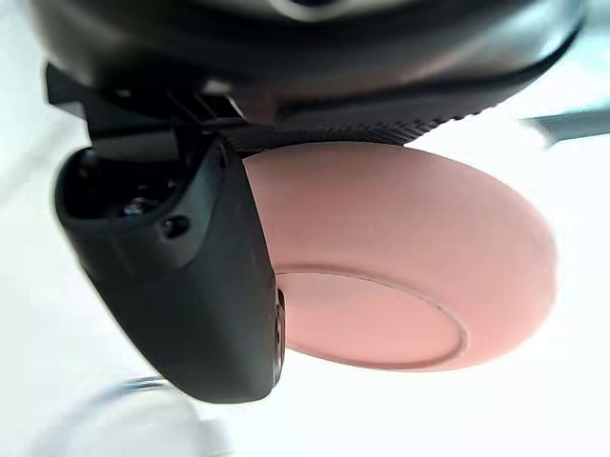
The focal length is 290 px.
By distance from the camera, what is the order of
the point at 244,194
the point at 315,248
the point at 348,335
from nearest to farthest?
1. the point at 244,194
2. the point at 315,248
3. the point at 348,335

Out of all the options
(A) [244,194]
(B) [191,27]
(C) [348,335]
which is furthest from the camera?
(C) [348,335]

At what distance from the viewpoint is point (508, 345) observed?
12.9 centimetres

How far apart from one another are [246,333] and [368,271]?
44 millimetres

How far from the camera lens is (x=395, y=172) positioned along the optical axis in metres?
0.09

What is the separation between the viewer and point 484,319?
0.11m

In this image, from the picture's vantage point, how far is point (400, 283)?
0.10 m

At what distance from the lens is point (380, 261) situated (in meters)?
0.10

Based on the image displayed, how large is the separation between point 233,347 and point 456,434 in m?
0.47

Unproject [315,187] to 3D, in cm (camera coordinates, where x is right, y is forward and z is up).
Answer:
(0.1, 9.6, 1.5)

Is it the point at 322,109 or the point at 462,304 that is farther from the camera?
the point at 462,304

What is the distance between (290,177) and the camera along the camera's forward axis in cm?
9.8

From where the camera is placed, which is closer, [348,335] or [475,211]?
[475,211]

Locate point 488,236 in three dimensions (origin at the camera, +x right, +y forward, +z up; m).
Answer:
(0.059, 0.096, -0.001)

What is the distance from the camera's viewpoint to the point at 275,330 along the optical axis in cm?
9.1

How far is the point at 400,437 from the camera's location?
40.5cm

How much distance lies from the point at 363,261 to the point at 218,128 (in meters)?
0.06

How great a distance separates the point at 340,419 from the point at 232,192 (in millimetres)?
468

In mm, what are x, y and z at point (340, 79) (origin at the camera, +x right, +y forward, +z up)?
(5, 49, 26)

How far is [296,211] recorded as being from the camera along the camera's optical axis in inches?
3.87

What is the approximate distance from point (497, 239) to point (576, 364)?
0.53m

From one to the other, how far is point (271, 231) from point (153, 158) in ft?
0.17
